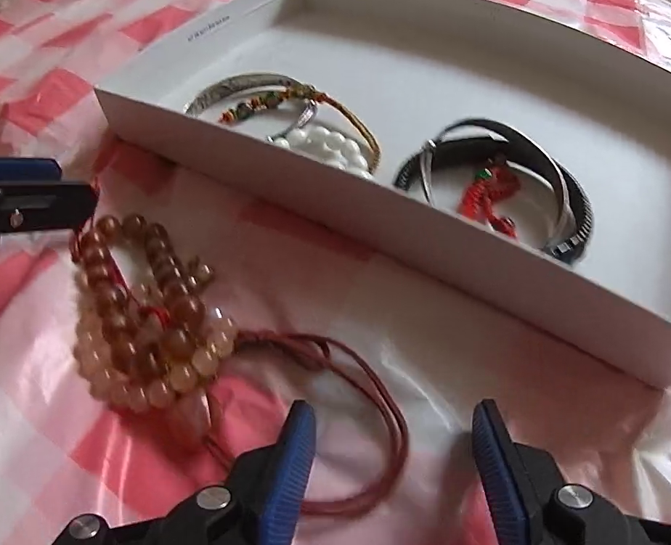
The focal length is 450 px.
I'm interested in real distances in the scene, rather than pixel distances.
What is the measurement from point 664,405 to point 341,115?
0.619 feet

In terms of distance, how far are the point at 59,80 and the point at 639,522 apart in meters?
0.35

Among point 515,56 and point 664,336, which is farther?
point 515,56

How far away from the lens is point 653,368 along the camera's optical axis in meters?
0.12

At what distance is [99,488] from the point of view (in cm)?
10.3

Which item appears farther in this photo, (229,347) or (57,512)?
(229,347)

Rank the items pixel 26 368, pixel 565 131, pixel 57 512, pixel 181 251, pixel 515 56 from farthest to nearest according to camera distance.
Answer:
pixel 515 56
pixel 565 131
pixel 181 251
pixel 26 368
pixel 57 512

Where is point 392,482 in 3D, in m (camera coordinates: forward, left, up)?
(0.109, -0.014, -0.056)

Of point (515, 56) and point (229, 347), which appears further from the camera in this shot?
point (515, 56)

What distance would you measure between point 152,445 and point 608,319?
0.466 ft

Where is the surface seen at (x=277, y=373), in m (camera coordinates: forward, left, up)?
(0.133, 0.018, -0.030)

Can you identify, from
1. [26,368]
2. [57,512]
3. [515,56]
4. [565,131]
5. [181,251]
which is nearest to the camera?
[57,512]

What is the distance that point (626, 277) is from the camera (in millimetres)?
150

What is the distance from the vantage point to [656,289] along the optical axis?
5.71 inches

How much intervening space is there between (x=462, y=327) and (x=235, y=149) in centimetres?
10.5

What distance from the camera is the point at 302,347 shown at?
135mm

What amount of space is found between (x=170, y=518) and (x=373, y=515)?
56 millimetres

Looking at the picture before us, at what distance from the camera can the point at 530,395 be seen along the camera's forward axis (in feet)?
0.41

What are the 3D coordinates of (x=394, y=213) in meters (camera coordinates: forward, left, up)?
(0.140, -0.018, 0.019)

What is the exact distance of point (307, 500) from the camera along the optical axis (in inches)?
4.23

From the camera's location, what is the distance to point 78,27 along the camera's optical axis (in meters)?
0.33

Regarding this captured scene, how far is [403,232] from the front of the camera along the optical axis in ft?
0.47

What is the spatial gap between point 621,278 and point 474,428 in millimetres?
93
